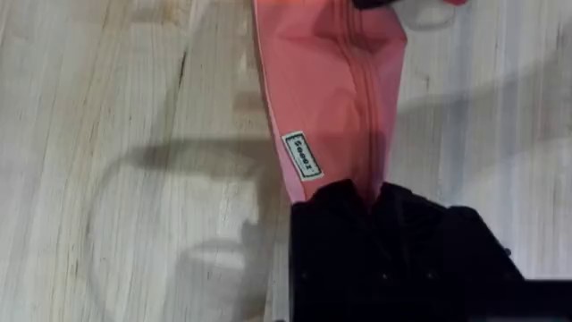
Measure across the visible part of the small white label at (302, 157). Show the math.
Actual size ≈ 3.3 cm
Edge pixels: (291, 133), (313, 179)
Apparent size = √((313 - 291)² + (179 - 133)²) = 51 px
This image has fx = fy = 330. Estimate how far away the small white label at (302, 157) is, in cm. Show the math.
Depth = focal length × actual size / apparent size = 330 × 3.3 / 51 = 21.4 cm
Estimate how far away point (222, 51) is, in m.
0.272
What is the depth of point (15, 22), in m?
0.256
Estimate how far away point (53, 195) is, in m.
0.250
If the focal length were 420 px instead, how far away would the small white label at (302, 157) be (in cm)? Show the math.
Depth = focal length × actual size / apparent size = 420 × 3.3 / 51 = 27.2 cm
